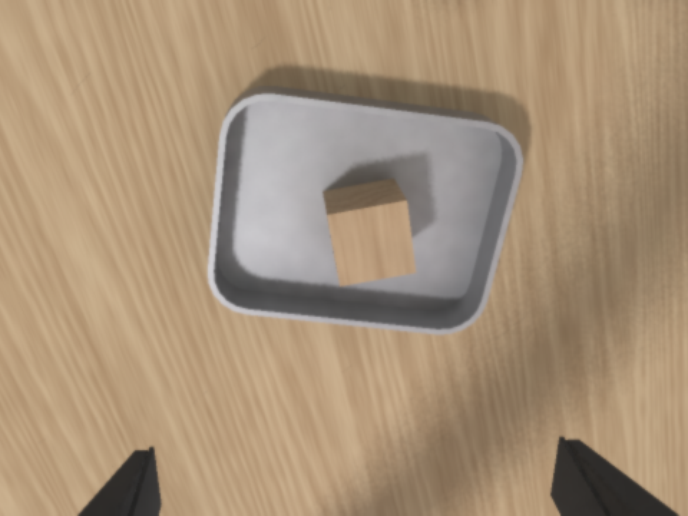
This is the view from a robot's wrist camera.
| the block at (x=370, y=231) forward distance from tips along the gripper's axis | 18.4 cm |
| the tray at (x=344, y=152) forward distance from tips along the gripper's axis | 22.1 cm |
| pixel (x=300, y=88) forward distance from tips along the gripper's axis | 22.3 cm |
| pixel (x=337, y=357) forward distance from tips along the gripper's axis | 22.5 cm |
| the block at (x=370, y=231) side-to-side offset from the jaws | 2.3 cm right |
